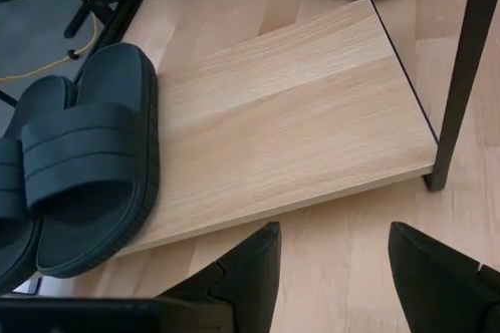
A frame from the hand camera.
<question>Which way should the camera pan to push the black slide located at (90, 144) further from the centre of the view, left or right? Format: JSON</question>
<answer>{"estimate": "right"}</answer>
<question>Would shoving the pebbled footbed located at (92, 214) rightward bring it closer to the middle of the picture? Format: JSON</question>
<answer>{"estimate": "yes"}</answer>
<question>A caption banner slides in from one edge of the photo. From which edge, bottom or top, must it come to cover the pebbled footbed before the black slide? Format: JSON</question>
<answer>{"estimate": "bottom"}</answer>
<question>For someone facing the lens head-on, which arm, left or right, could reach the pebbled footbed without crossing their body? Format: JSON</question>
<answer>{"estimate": "right"}</answer>
